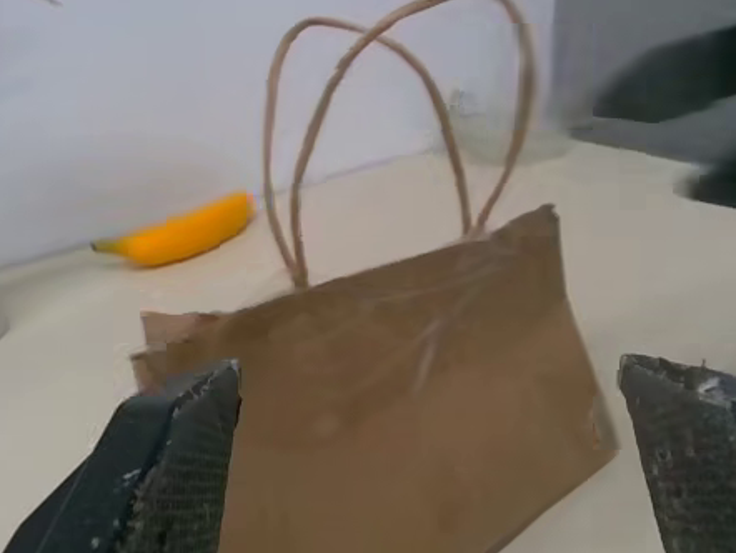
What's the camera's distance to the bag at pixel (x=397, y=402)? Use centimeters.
24 cm

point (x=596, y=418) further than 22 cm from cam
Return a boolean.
true

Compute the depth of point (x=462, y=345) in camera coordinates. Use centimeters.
26 cm

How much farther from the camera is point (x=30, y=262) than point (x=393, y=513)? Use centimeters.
40 cm

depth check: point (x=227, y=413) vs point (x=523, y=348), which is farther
point (x=523, y=348)

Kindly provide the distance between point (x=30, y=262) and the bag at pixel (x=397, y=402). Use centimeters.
52 cm

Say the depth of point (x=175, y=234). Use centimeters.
60 cm

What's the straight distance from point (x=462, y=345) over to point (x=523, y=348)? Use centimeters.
4 cm

